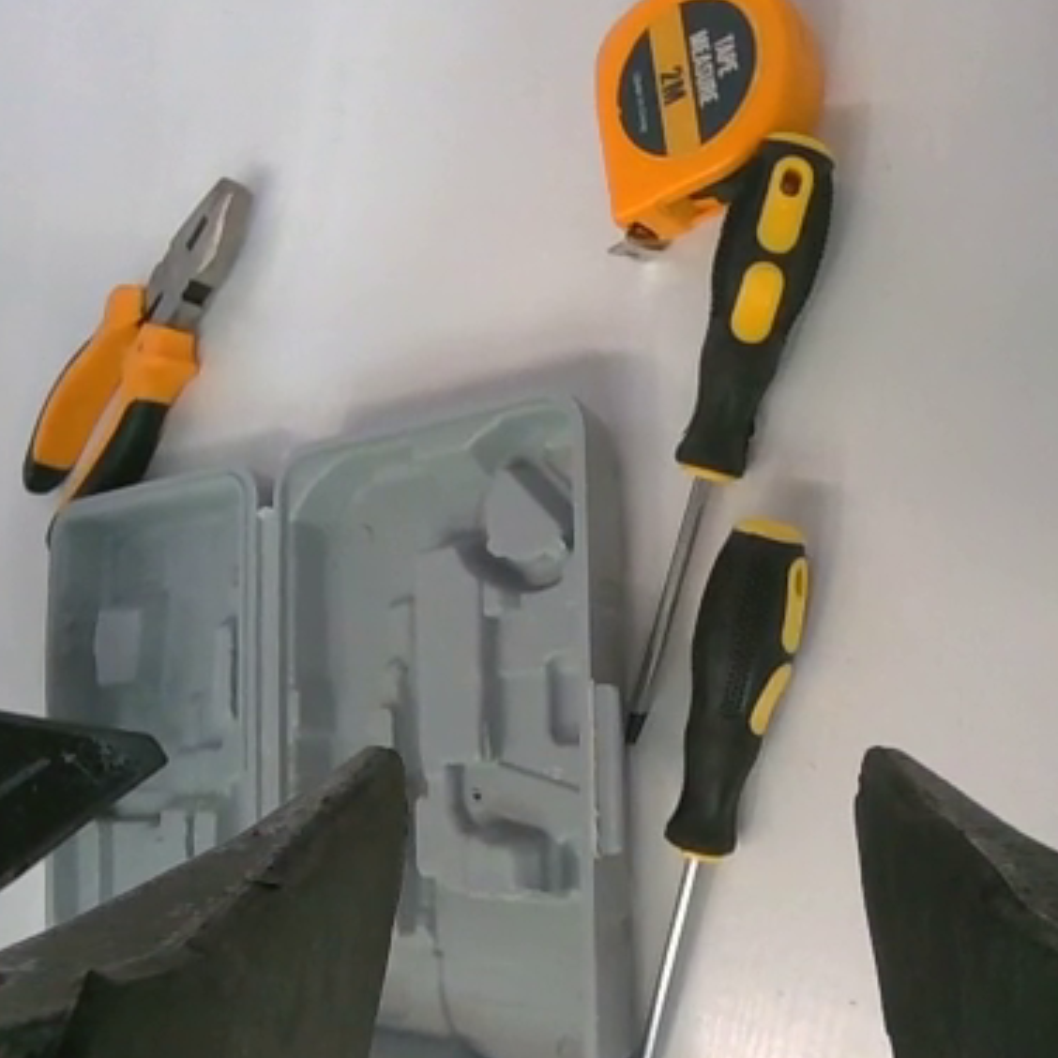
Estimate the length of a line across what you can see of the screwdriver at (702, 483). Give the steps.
Physical size ≈ 15.4 cm
Edges: (629, 741), (801, 138)
Apparent size = √((801 − 629)² + (741 − 138)²) = 627 px
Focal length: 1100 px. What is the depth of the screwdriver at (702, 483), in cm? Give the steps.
Distance from the camera = focal length × physical size ÷ apparent size = 1100 × 15.4 ÷ 627 = 27.0 cm
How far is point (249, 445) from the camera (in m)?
0.39
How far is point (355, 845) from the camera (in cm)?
12.1
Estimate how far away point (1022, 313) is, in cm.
25.0
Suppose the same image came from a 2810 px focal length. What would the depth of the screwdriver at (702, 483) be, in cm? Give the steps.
Distance from the camera = focal length × physical size ÷ apparent size = 2810 × 15.4 ÷ 627 = 69.0 cm
